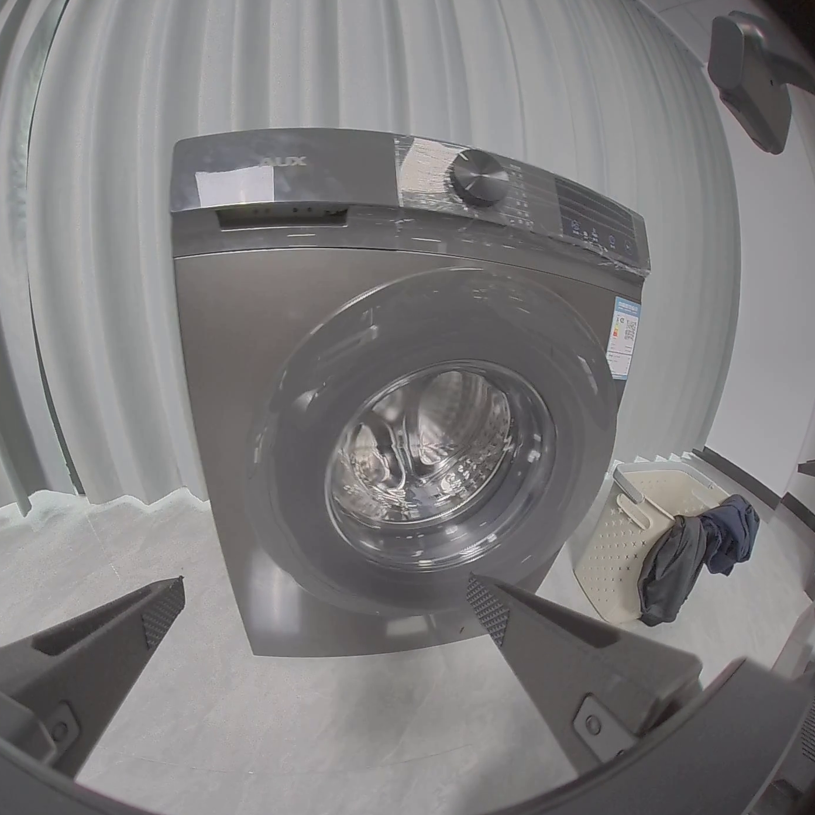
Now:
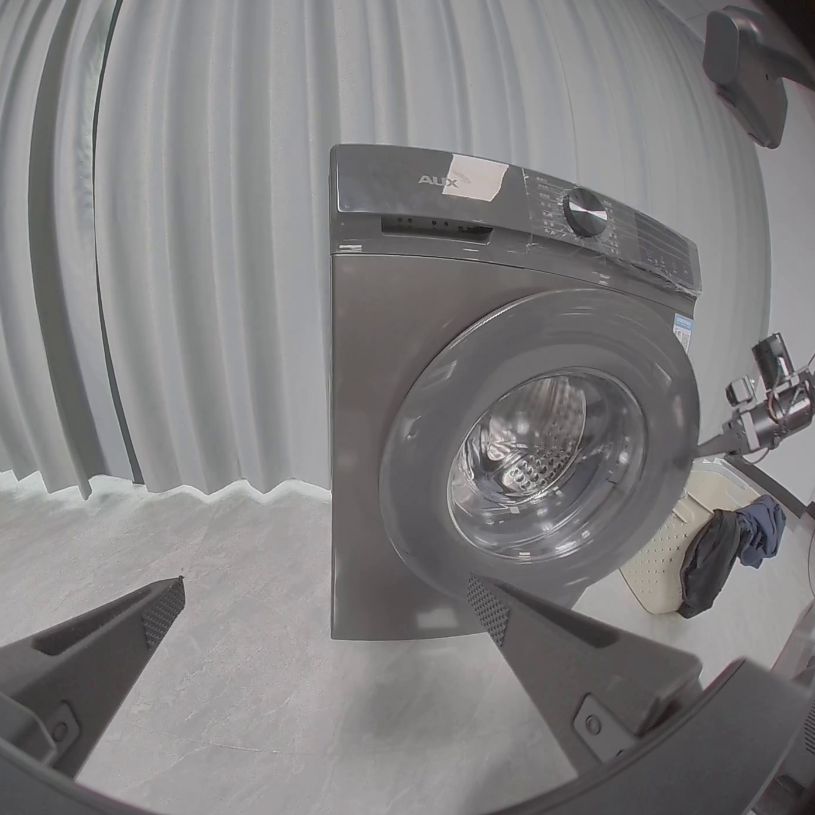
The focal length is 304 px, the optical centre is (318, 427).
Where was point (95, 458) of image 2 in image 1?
[34, 472]
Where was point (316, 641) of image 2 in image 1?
[240, 656]
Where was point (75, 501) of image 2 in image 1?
[16, 517]
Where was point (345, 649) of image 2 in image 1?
[268, 665]
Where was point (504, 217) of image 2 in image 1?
[366, 192]
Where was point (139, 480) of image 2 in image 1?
[81, 492]
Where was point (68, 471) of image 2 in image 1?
[6, 488]
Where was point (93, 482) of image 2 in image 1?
[34, 498]
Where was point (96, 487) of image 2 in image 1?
[37, 502]
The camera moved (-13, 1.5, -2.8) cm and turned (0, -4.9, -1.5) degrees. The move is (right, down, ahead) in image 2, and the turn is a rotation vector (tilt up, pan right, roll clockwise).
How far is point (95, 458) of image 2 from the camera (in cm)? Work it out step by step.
Same point in image 1: (34, 472)
Lens distortion: too large to triangulate
Depth ≈ 102.9 cm
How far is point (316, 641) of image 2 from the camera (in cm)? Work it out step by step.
Same point in image 1: (240, 656)
Lens distortion: too large to triangulate
Depth ≈ 59.1 cm
